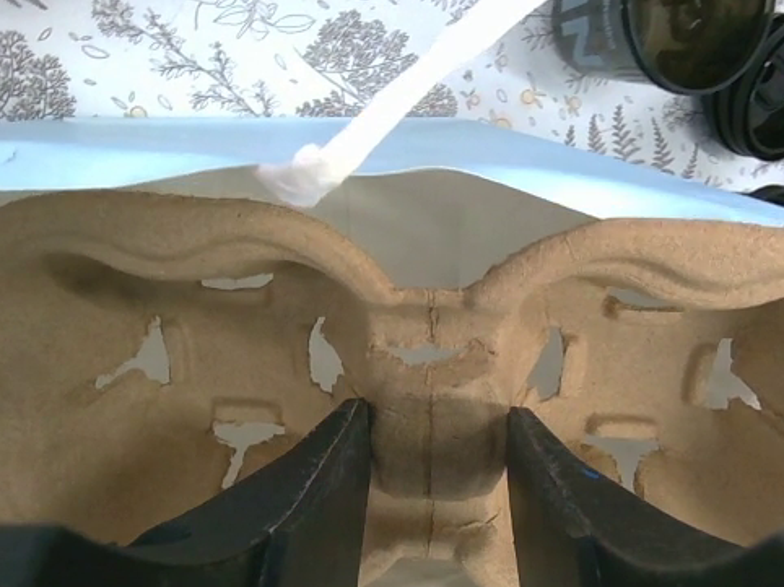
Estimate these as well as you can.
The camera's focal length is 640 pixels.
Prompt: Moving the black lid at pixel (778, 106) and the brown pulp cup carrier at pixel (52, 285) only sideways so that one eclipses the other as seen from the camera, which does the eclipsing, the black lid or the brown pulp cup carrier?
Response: the brown pulp cup carrier

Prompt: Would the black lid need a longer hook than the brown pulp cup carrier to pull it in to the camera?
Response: yes

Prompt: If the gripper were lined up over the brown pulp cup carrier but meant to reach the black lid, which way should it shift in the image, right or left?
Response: right

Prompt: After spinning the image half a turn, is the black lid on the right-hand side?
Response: no

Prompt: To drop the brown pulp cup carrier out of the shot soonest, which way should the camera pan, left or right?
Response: right

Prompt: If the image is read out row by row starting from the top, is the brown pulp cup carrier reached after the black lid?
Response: yes

